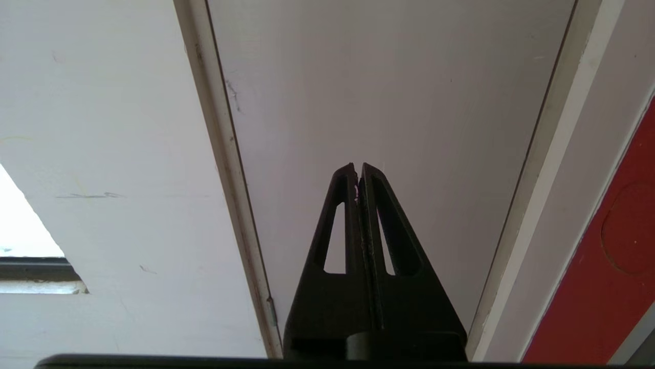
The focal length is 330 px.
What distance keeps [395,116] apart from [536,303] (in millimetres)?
538

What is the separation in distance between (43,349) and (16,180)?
675 mm

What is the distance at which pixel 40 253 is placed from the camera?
88.0cm

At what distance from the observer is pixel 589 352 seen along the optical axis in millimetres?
600

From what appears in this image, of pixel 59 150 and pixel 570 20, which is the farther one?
pixel 59 150

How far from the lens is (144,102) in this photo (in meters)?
0.535

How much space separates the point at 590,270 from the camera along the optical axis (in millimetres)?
594

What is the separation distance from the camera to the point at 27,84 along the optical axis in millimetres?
532

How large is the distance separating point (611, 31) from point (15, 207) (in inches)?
47.66

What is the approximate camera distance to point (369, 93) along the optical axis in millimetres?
536

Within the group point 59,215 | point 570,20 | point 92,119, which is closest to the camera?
point 570,20

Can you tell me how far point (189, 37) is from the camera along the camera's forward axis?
1.600ft

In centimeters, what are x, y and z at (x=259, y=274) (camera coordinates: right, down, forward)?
(-16.6, 20.2, 79.0)

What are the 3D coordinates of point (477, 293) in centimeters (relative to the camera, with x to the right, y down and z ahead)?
(34.7, 24.6, 78.4)

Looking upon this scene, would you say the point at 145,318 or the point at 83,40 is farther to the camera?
the point at 145,318

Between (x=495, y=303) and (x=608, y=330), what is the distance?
0.785 feet

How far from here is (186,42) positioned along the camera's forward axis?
483 mm

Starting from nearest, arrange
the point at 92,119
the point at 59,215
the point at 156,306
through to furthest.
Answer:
the point at 92,119 < the point at 59,215 < the point at 156,306

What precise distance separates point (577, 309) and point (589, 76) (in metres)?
0.431

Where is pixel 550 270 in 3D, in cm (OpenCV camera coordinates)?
(44.7, 16.5, 67.3)

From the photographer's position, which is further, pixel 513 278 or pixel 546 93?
pixel 513 278

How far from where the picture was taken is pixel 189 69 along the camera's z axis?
19.73 inches

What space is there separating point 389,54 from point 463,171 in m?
0.252
